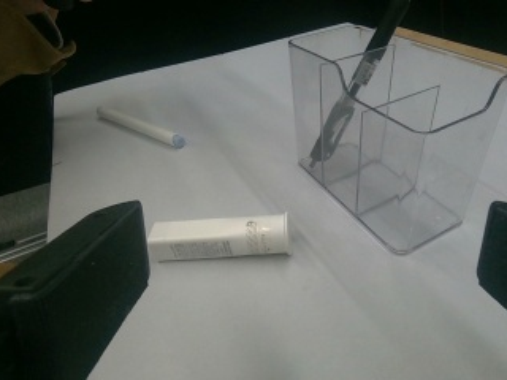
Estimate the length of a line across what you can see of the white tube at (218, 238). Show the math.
Physical span ≈ 2.4 cm
Edges: (217, 219), (219, 257)
Span in pixels = √((219 − 217)² + (257 − 219)²) = 38 px
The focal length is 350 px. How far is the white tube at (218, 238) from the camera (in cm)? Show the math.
Distance = focal length × physical span / span in pixels = 350 × 2.4 / 38 = 22.1 cm
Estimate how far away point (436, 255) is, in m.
0.21
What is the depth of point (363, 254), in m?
0.21
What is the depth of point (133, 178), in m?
0.30
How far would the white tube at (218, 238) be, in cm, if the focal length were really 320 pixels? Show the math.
Distance = focal length × physical span / span in pixels = 320 × 2.4 / 38 = 20.2 cm
